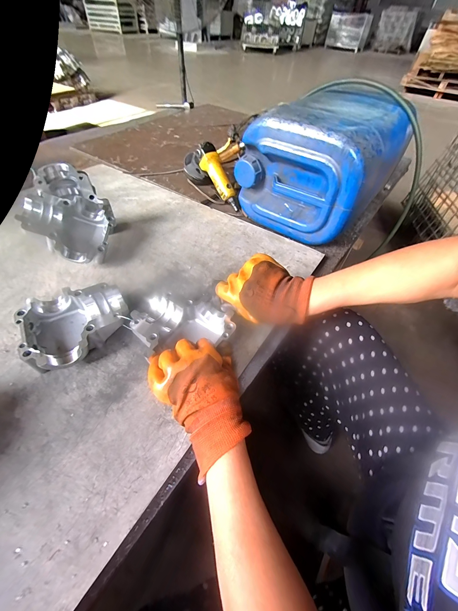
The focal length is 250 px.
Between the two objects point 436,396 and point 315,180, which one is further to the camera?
point 436,396

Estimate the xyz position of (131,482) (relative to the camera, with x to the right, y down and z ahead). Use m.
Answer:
(-0.112, 0.202, 0.282)

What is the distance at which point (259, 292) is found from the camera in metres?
0.354

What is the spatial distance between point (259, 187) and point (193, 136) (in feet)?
2.086

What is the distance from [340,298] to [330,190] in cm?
26.4

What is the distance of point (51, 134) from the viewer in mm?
1832

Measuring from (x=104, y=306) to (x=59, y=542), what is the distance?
0.962ft

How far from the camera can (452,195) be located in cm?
105.9

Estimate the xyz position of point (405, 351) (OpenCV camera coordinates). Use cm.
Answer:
(69.4, 18.2, 96.7)

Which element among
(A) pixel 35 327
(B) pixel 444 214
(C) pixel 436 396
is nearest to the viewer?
(A) pixel 35 327

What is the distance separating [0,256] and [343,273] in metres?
0.670

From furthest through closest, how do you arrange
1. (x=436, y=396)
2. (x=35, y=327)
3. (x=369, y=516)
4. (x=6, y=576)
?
(x=436, y=396), (x=35, y=327), (x=369, y=516), (x=6, y=576)

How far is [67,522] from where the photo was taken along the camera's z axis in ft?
0.849

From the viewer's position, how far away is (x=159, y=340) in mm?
363

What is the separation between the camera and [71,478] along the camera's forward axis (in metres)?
0.283

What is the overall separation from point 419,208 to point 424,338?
69.5 cm

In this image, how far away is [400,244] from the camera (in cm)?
127.5

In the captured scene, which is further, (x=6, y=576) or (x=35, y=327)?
(x=35, y=327)

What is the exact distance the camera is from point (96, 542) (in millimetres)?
248

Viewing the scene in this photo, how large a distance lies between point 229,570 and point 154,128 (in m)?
1.345

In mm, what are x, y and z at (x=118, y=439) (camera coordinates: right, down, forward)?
(-139, 169, 309)

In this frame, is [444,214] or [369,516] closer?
[369,516]

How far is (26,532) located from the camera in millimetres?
254
